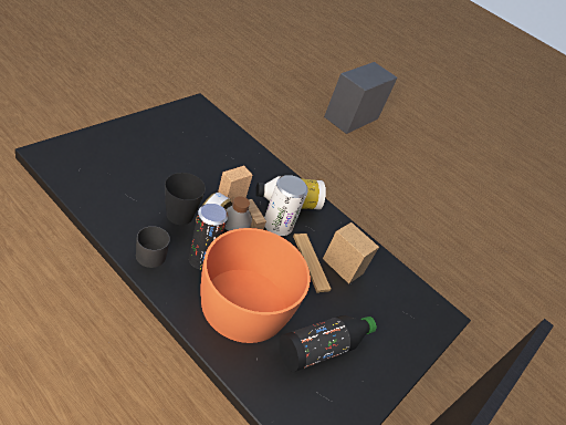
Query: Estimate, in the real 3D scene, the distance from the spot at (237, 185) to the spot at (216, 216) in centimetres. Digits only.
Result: 17
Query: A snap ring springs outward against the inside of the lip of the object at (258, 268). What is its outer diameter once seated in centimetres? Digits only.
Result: 18
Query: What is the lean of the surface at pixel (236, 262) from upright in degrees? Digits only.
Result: 10
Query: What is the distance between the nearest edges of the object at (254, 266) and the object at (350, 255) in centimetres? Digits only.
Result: 12
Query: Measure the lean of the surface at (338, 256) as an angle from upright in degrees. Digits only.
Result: 0
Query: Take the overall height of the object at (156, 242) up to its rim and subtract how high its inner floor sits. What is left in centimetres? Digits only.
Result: 5
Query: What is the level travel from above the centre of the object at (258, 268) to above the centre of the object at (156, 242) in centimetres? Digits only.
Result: 20
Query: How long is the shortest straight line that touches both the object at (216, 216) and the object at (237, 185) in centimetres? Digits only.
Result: 11
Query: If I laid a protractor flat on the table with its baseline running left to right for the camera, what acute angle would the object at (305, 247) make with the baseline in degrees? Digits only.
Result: 72
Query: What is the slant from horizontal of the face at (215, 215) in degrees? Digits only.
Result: 1
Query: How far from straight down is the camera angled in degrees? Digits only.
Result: 47
